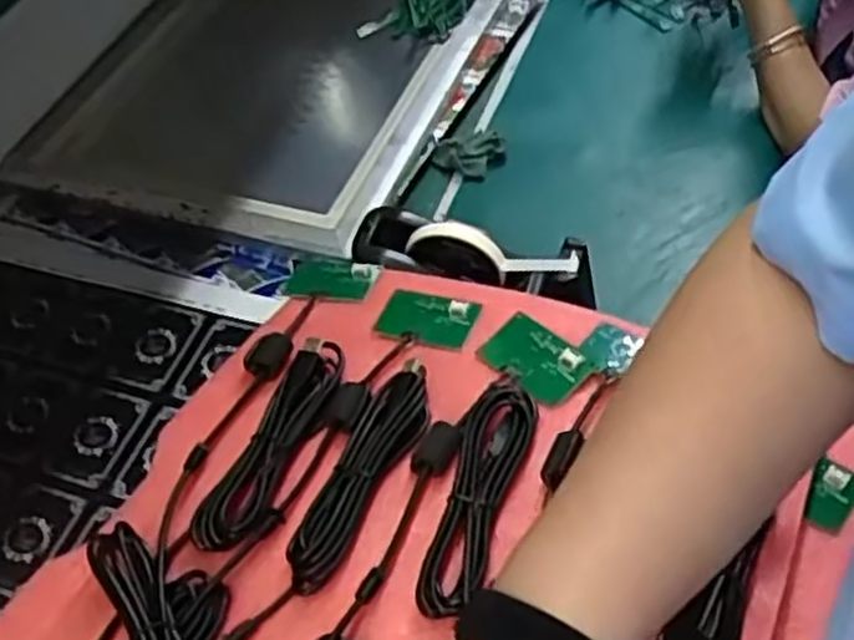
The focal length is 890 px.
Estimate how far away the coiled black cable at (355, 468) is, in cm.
53.1
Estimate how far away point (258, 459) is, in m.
0.55
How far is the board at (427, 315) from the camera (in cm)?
62.9
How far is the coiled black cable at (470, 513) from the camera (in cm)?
52.2
